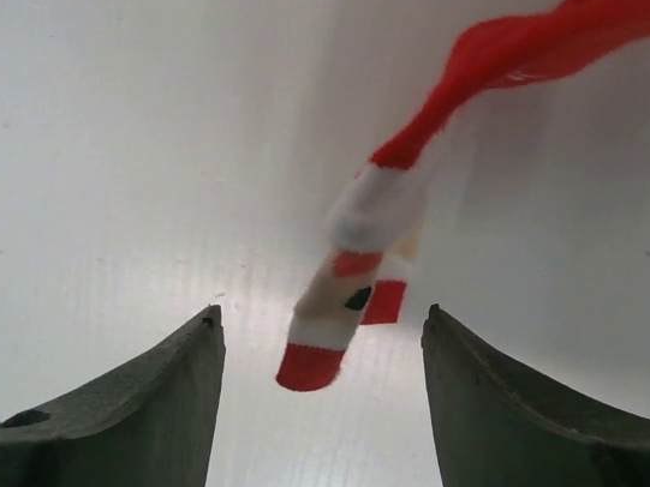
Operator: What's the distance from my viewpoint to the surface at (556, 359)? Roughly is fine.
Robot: 17 cm
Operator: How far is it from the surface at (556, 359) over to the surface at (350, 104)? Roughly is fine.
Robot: 11 cm
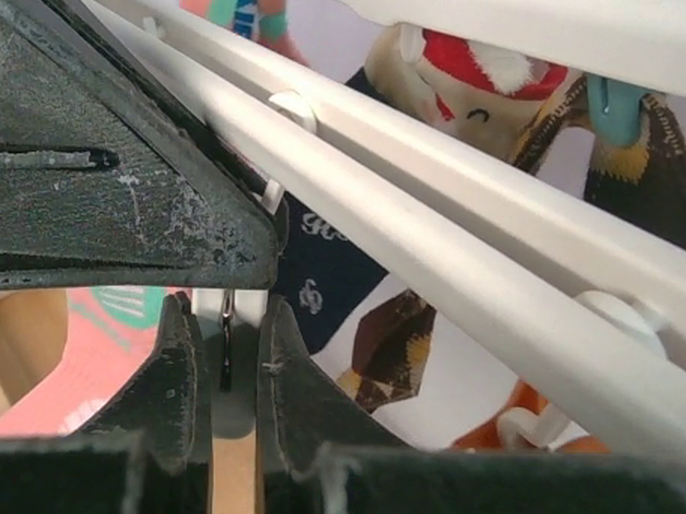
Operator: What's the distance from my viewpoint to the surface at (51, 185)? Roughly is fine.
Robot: 11 cm
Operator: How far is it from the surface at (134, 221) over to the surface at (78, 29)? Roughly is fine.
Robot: 4 cm
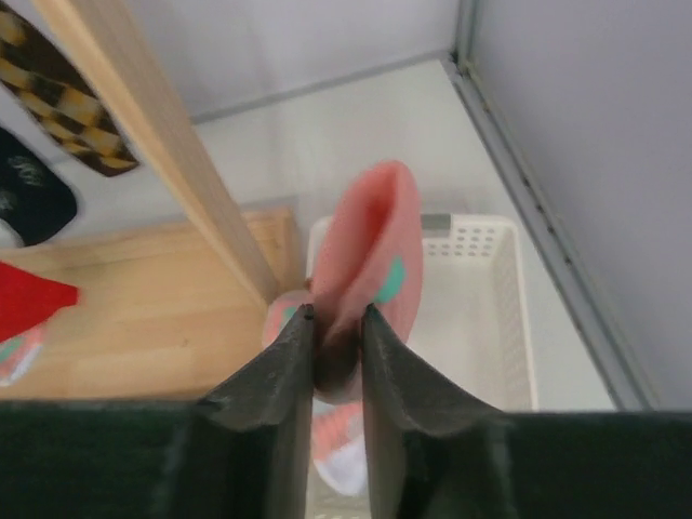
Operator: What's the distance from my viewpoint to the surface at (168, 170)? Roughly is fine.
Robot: 27 cm
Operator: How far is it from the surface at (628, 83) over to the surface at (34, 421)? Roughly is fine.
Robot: 50 cm
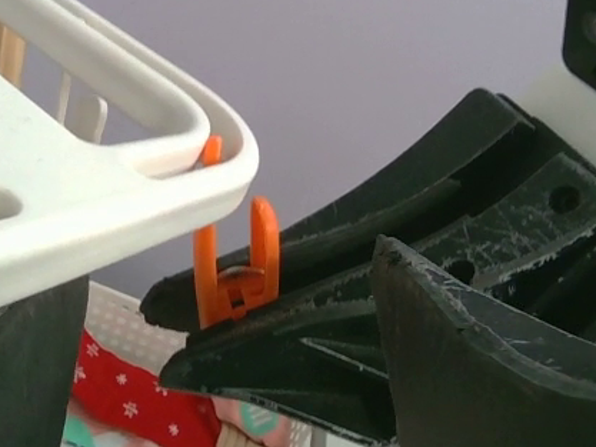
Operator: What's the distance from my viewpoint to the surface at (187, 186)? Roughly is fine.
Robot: 12 cm
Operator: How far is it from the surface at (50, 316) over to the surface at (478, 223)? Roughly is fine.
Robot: 11 cm
